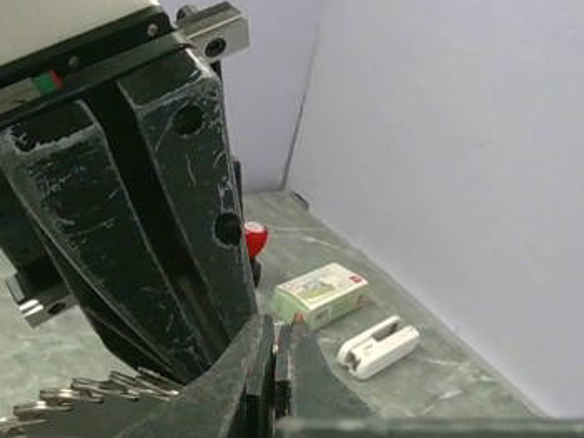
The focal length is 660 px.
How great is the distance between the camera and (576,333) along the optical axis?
2.223 feet

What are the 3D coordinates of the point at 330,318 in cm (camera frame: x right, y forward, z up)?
(4.4, 74.5, -11.5)

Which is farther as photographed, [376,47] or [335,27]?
[335,27]

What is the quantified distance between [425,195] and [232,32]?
68.5cm

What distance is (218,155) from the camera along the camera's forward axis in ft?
0.533

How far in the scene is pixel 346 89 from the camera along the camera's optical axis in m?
0.921

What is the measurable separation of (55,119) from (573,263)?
0.636m

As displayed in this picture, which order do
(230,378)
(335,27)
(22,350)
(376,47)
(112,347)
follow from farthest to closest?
(335,27)
(376,47)
(22,350)
(112,347)
(230,378)

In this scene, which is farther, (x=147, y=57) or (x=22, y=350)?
(x=22, y=350)

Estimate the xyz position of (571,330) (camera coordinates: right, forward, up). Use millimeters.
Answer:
(298, 683, -119)

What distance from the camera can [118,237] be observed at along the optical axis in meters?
0.158

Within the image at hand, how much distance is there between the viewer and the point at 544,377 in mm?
714

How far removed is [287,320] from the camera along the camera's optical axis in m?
0.730

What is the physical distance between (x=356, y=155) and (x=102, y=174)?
2.587 ft

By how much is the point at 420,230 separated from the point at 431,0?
0.279 m

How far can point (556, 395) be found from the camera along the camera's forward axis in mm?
704

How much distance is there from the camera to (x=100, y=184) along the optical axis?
149 millimetres

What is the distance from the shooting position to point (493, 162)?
74.0 cm

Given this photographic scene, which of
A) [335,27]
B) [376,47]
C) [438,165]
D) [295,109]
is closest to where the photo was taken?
[438,165]

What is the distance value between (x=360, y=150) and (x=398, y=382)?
35.3cm

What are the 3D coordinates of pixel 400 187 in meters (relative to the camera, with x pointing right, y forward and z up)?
(0.142, 0.861, 0.041)

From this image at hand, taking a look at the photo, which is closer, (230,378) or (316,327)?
(230,378)

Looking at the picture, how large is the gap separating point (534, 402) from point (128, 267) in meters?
0.663
